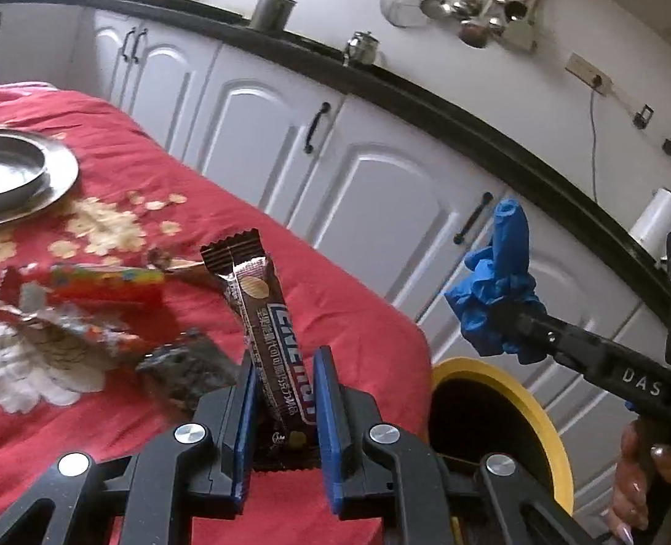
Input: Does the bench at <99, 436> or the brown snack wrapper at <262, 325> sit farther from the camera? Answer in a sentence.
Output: As for the bench at <99, 436> and the brown snack wrapper at <262, 325>, the farther away is the bench.
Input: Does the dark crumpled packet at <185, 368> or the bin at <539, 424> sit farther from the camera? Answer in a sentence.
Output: As for the dark crumpled packet at <185, 368> and the bin at <539, 424>, the farther away is the bin.
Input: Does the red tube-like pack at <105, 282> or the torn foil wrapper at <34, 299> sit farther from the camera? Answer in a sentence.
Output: As for the red tube-like pack at <105, 282> and the torn foil wrapper at <34, 299>, the farther away is the red tube-like pack.
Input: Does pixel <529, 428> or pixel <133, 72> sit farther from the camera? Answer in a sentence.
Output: As for pixel <529, 428> and pixel <133, 72>, the farther away is pixel <133, 72>.
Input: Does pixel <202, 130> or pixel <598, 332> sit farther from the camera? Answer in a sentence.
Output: As for pixel <202, 130> and pixel <598, 332>, the farther away is pixel <202, 130>.
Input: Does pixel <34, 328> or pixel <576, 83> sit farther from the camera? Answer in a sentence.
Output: As for pixel <34, 328> and pixel <576, 83>, the farther away is pixel <576, 83>.
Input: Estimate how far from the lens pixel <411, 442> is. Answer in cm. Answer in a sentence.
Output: From where the picture was taken, pixel <411, 442> is about 7.7 cm away.
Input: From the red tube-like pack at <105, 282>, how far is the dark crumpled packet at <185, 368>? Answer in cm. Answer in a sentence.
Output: In the real scene, the red tube-like pack at <105, 282> and the dark crumpled packet at <185, 368> are separated by 7.4 cm, point to point.
